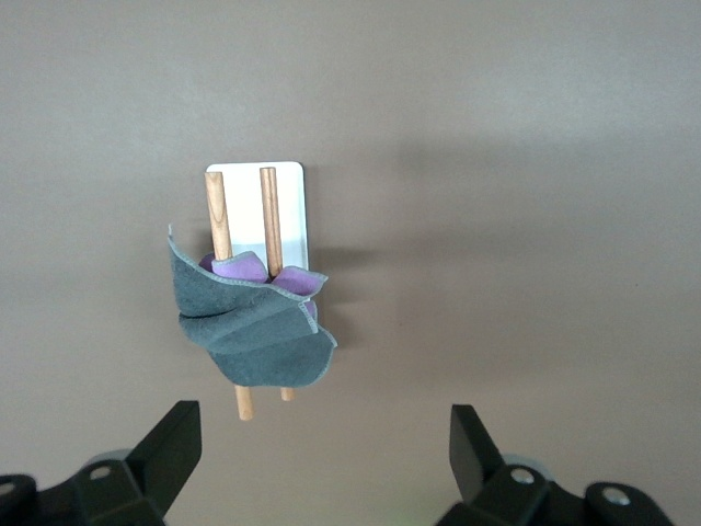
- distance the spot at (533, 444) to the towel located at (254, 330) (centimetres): 46.3
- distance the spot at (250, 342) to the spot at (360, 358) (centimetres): 20.6
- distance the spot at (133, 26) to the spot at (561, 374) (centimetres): 66.0
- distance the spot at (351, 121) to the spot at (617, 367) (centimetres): 48.9
